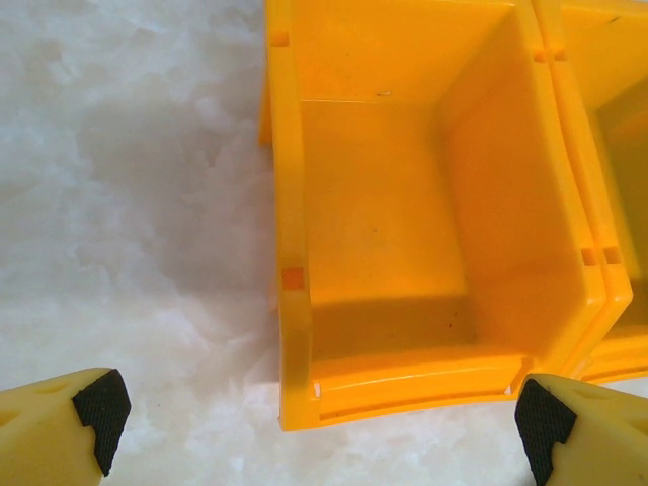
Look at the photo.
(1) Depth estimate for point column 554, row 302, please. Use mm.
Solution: The depth is 161 millimetres.
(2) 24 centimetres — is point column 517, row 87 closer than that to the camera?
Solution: Yes.
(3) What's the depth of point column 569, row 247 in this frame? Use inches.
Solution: I'd say 6.0 inches.
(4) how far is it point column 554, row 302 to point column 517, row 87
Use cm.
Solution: Approximately 9.5 centimetres.
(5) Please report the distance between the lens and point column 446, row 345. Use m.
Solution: 0.212 metres or so.
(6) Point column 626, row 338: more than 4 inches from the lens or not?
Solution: Yes.
